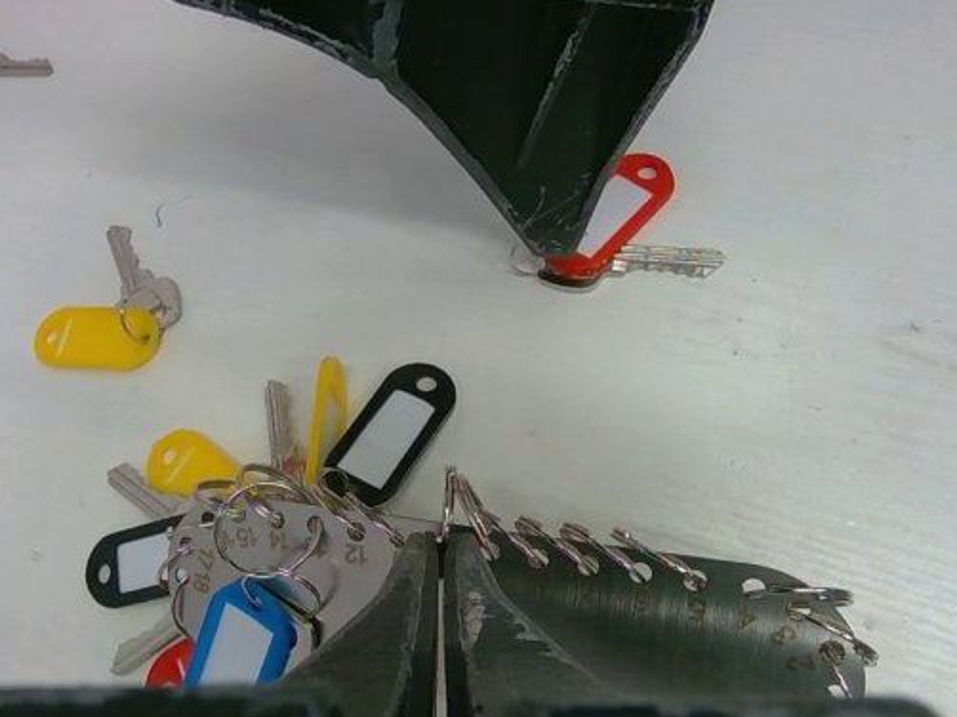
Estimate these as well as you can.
Would panning the wrist camera slightly left bring the red tag at pixel (639,187) nearer the image centre?
=> No
If the gripper were directly over the yellow-tagged key at pixel (75,338) but should be over the red tag at pixel (639,187), which way should it shift to correct the error, left or right?
=> Right
Poking the yellow-tagged key at pixel (75,338) so it moves away from the image's vertical centre line: right or left side?
=> Right
If rows were numbered upward starting from the bottom edge, which of the red tag at pixel (639,187) or the yellow-tagged key at pixel (75,338) would be in a higher-numbered row?
=> The red tag
